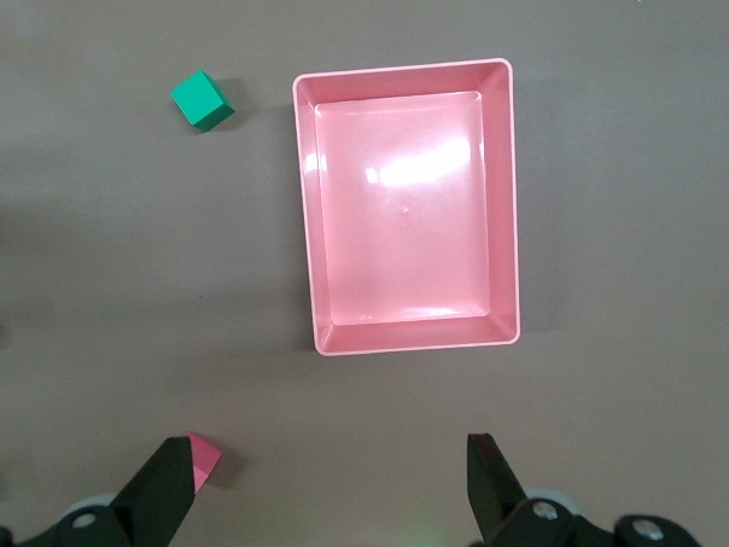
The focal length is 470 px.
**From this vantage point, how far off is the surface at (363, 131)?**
Approximately 60.6 centimeters.

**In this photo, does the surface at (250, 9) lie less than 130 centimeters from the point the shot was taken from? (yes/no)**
yes

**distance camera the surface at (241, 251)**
Approximately 63.5 centimeters.

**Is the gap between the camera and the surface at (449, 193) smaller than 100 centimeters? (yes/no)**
yes

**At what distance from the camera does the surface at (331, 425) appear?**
Roughly 66.9 centimeters.

